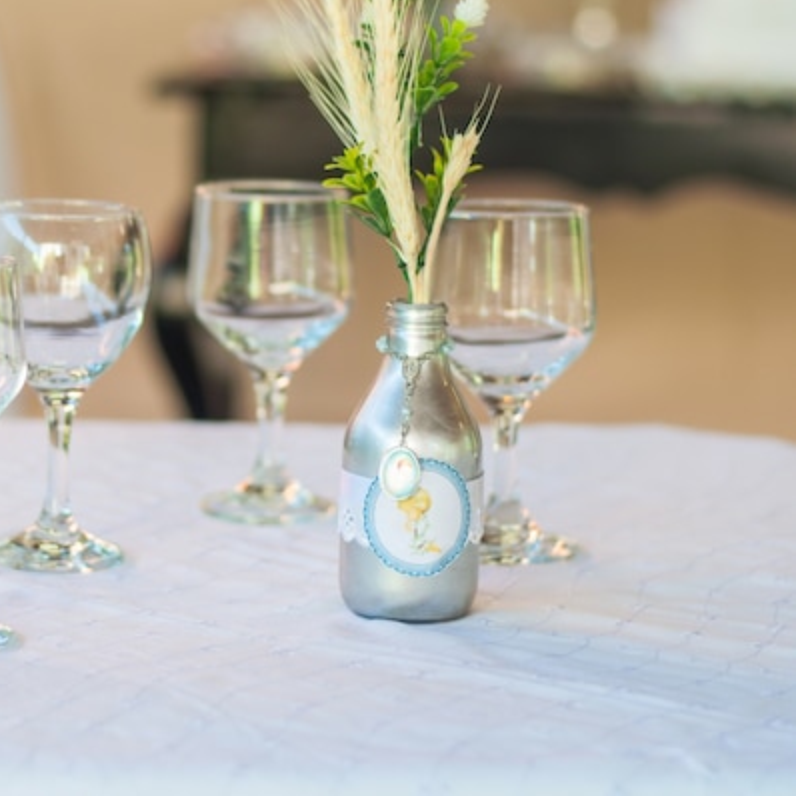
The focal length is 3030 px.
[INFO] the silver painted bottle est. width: 5 centimeters
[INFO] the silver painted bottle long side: 12 centimeters
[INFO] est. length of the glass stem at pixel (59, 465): 6 centimeters
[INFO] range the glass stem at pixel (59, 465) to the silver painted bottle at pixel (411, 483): 20 centimeters
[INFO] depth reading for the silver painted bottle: 118 centimeters
